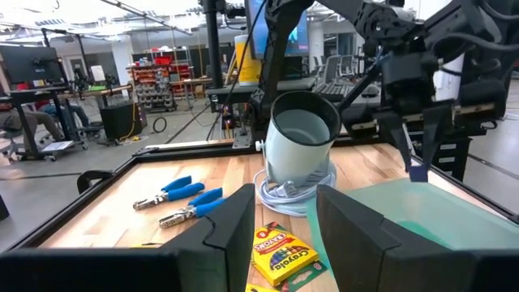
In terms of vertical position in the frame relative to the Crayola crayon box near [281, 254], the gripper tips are further up.
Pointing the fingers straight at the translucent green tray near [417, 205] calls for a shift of 21.7 centimeters to the right and 15.4 centimeters down.
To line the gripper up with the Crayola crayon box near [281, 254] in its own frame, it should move 1.5 centimeters to the right and 18.6 centimeters down.
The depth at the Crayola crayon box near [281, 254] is 33.4 centimeters.
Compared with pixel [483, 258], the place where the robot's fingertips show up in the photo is higher.
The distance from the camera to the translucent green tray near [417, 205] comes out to 38.3 centimeters.
